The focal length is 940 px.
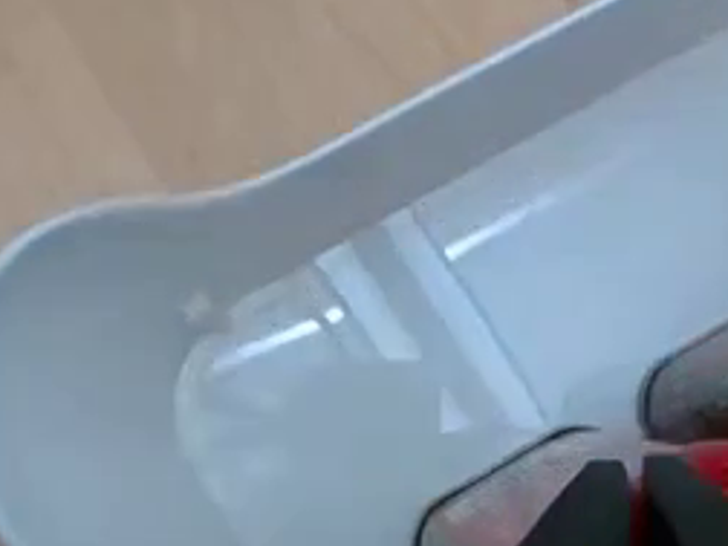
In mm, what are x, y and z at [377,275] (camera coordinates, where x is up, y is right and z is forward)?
(-1, 3, 195)

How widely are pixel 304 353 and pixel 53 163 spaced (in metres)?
0.062

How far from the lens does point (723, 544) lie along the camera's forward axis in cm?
7.5

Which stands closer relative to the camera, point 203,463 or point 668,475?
point 668,475

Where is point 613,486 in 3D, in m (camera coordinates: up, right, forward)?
(-0.022, 0.025, 0.091)

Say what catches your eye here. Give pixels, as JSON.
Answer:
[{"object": "white bin", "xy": [108, 330]}]

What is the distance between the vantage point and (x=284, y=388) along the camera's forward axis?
192mm

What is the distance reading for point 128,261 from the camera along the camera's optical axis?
14.2 centimetres

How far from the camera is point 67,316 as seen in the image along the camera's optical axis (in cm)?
13.6

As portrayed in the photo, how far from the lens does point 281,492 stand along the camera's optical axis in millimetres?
189

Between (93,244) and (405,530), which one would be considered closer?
(93,244)

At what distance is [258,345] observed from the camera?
19.3 cm

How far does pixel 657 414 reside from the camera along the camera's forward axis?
0.577 ft

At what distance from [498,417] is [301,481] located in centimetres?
4.1

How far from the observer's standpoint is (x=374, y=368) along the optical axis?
0.192 metres

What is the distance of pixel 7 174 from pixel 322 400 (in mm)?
75

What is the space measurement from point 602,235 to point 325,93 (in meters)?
0.065

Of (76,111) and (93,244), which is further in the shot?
(76,111)
